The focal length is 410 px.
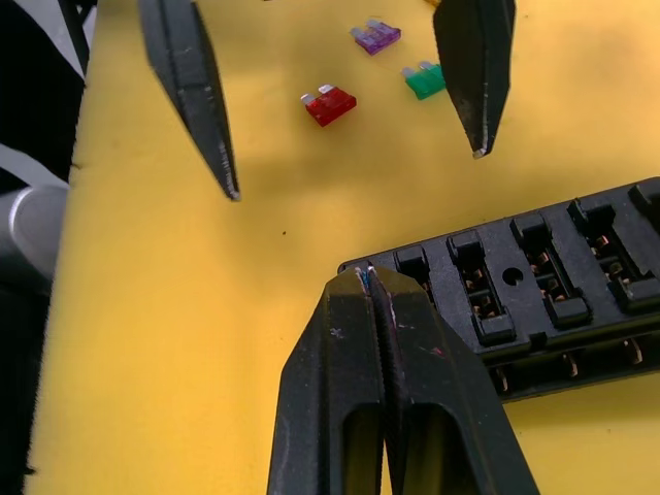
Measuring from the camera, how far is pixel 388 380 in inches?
2.53

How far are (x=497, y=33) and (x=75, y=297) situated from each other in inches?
6.22

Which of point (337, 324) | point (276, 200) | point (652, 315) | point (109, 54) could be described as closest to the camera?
point (337, 324)

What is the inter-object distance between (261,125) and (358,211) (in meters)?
0.058

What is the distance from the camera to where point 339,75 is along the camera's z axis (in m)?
0.180

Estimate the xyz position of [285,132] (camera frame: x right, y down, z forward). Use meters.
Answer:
(-0.020, -0.047, 0.166)

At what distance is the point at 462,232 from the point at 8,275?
33.3 centimetres

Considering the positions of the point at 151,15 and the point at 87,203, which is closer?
the point at 151,15

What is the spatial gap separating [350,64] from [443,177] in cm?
7.3

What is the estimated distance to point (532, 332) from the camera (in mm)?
101

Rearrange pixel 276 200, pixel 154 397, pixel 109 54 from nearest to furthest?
1. pixel 154 397
2. pixel 276 200
3. pixel 109 54

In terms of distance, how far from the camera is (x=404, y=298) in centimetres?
7.5

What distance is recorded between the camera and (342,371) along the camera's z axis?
0.201ft

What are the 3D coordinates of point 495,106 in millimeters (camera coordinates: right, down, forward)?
(45, -38, 110)

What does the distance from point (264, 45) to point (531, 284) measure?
0.521 feet

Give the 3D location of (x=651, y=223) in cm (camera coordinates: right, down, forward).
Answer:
(8.7, -0.6, 10.8)

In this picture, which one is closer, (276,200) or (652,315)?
(652,315)

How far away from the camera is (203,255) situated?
14.3 cm

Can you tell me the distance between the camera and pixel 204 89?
0.100 meters

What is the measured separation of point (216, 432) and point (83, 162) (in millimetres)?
123

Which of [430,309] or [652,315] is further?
[652,315]

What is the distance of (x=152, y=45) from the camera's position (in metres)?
0.098

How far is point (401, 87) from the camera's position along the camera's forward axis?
0.577ft
